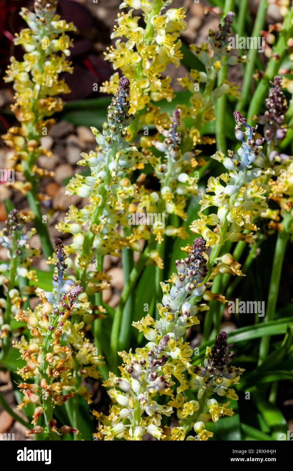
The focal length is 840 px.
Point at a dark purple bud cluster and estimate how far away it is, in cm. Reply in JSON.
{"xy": [275, 112], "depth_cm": 63.2}
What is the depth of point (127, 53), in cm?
57.2
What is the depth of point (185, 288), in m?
0.522
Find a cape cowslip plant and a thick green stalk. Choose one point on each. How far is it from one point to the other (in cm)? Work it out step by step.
Cape cowslip plant: at (231, 205), depth ≈ 52.9 cm
Thick green stalk: at (122, 305), depth ≈ 65.6 cm
Gap in the image plane ≈ 10.4 cm
Depth gap = 65.6 - 52.9 = 12.7 cm
Total distance = √(gap in the image plane² + depth gap²) = √(10.4² + 12.7²) = 16.4 cm
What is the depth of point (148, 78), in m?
0.574
